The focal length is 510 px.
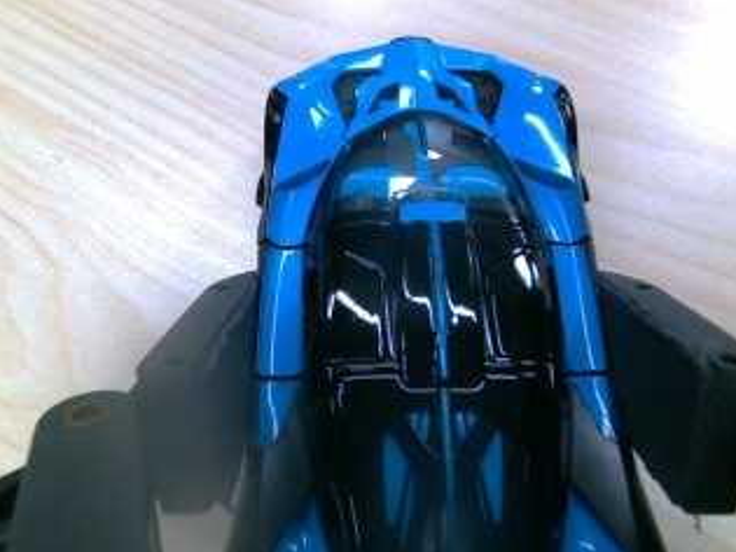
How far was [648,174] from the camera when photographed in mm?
128

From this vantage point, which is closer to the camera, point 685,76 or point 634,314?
point 634,314

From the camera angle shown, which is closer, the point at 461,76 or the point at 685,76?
the point at 461,76

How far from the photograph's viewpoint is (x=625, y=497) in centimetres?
6.9

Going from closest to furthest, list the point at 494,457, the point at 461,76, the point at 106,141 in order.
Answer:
the point at 494,457 → the point at 461,76 → the point at 106,141

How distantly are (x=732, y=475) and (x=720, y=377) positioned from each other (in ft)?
0.050

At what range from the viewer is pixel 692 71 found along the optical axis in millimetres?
141

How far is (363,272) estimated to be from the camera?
0.257 ft

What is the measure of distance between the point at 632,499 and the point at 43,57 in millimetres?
182

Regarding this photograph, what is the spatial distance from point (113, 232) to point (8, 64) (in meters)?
0.070

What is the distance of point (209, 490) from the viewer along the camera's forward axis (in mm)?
69

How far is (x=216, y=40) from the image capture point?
151mm

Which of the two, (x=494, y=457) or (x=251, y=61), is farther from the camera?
(x=251, y=61)

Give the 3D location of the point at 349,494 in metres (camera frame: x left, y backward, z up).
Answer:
(0.003, -0.072, -0.031)

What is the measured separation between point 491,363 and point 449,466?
0.052ft

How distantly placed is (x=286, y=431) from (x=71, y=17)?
0.500 ft

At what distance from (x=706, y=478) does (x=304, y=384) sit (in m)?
0.058

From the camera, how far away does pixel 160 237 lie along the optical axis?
12.5cm

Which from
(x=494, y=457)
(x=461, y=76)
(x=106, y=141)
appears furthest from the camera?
(x=106, y=141)

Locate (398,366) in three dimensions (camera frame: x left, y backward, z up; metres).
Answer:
(-0.004, -0.074, -0.013)

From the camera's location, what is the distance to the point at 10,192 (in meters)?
0.132

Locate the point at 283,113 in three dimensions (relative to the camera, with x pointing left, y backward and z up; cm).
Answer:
(1.5, -9.4, 3.0)

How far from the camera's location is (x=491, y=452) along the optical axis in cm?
7.2
